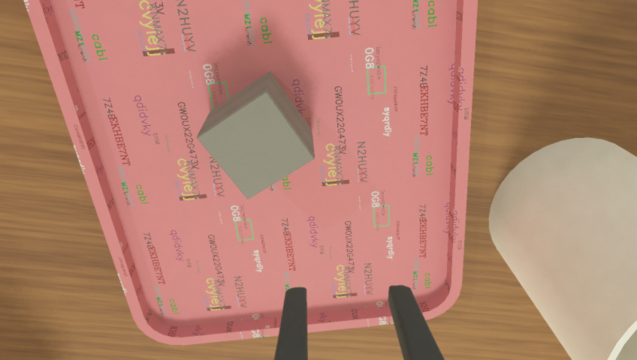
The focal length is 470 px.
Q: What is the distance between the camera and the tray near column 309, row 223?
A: Approximately 27.1 cm
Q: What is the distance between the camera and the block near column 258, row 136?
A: Approximately 20.7 cm
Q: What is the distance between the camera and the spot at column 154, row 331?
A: Approximately 28.9 cm
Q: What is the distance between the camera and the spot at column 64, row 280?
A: Approximately 28.4 cm
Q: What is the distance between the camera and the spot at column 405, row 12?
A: Approximately 22.3 cm
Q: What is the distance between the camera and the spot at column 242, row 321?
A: Approximately 30.0 cm
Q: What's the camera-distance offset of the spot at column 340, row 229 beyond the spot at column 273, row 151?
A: Approximately 6.4 cm
